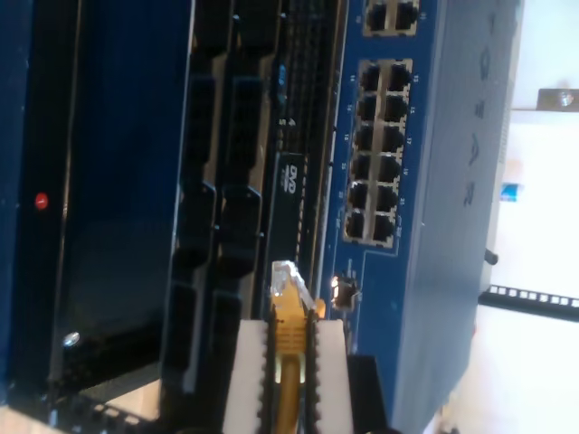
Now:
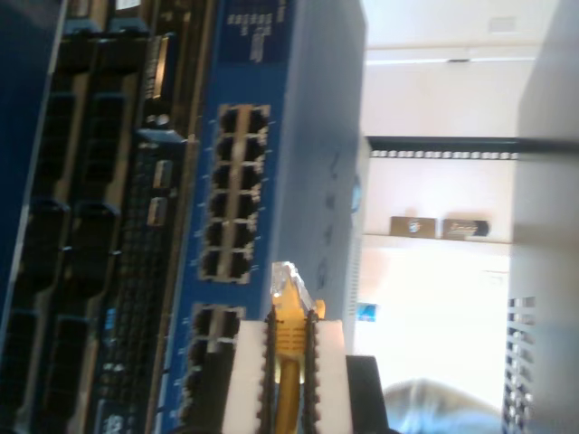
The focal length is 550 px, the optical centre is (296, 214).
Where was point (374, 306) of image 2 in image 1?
[516, 186]
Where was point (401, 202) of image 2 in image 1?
[552, 73]
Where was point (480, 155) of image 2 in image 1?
out of view
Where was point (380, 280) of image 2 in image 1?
[524, 160]
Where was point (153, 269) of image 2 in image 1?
[319, 28]
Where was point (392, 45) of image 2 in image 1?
out of view
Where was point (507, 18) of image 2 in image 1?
out of view
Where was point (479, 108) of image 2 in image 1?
out of view
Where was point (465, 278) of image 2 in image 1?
out of view
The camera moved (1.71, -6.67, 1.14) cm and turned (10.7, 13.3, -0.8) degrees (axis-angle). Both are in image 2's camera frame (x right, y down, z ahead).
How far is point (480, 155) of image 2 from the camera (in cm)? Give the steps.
In image 1: out of view, so can't triangulate
Estimated depth ≈ 87.6 cm
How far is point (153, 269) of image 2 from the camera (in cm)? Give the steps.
In image 1: (319, 28)
Lens distortion: small
Corrected for the turn = (319, 28) rotated by (-10.7, -13.3, 0.8) degrees = (193, 135)
Shift in y = 135 - 269 = -134 px
Pixels from centre = 135 - 214 = -79 px
Depth = (focal length × move down - pixels from centre × move ahead) / shift = (550 × (-6.67) - (-79) × 1.14) / (-134) = (-3668.5 - (-90.06)) / (-134) = -3578.44 / (-134) = 26.7 cm
